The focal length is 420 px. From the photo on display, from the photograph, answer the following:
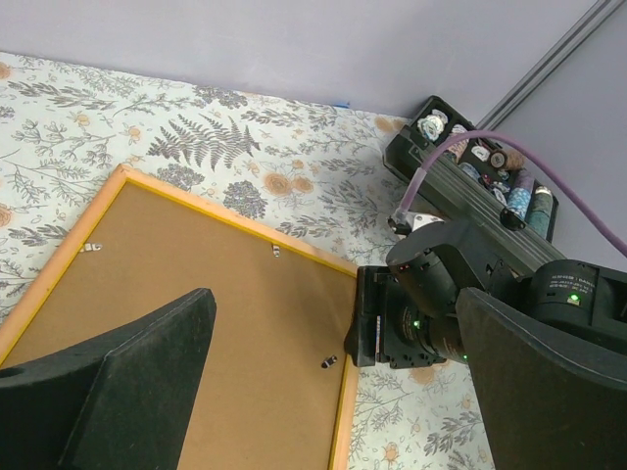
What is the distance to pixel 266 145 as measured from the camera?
0.632 m

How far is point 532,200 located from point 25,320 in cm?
78.4

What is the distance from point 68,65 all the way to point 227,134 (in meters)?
0.213

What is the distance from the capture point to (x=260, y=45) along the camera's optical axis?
2.024 ft

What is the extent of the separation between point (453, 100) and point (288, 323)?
605 mm

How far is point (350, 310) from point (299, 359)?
0.322 ft

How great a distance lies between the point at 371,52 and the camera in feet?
2.237

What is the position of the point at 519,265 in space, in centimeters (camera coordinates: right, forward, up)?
(24.9, 49.0, -3.7)

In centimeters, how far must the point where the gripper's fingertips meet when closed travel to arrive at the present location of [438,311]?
18.9

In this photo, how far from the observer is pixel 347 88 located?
0.736 m

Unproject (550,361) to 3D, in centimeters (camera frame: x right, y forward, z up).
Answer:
(4.7, 8.0, -2.5)

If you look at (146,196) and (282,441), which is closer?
(282,441)

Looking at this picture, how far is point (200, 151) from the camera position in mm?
575

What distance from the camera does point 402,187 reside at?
71.1cm

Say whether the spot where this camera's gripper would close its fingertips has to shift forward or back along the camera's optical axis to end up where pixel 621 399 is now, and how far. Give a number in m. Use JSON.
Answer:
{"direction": "back", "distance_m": 0.090}

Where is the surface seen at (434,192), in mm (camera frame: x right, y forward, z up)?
(143, 488, 50)

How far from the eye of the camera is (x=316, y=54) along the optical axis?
25.83 inches

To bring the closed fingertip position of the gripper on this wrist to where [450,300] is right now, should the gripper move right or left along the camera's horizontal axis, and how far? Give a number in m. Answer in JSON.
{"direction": "right", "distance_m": 0.092}

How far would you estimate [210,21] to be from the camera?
565mm

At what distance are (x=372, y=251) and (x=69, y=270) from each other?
1.221 feet

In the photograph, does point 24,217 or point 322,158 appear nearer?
point 24,217

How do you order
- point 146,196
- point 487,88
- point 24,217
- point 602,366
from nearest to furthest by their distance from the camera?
point 602,366 → point 24,217 → point 146,196 → point 487,88

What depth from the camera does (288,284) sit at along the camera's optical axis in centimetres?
51.6

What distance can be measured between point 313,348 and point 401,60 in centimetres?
50.9

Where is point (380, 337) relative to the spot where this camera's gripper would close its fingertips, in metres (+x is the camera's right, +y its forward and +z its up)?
(0.056, 0.248, -0.077)

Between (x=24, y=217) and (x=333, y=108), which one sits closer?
(x=24, y=217)

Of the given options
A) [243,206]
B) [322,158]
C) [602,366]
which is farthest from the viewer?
[322,158]
